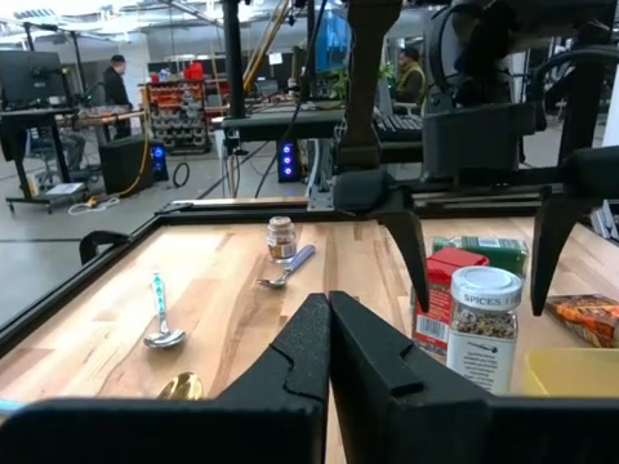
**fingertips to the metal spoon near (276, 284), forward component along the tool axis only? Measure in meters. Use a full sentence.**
Measured along the approach axis, the fingertips are short of the metal spoon near (276, 284) by 0.371 meters.

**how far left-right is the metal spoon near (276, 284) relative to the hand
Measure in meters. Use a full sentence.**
The off-center distance of the metal spoon near (276, 284) from the gripper centerline is 0.025 meters to the left.

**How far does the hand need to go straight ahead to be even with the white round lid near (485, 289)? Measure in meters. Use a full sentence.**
The along-axis distance from the fingertips to the white round lid near (485, 289) works out to 0.148 meters.

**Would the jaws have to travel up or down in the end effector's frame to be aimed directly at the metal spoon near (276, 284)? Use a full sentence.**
In the tool frame, the vertical direction toward the metal spoon near (276, 284) is down.

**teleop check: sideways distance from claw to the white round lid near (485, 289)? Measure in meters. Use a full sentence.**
The lateral shift required before the jaws line up with the white round lid near (485, 289) is 0.119 meters to the right.

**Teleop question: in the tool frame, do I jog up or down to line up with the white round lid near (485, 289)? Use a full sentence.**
In gripper coordinates, pointing straight at the white round lid near (485, 289) requires the gripper to move down.

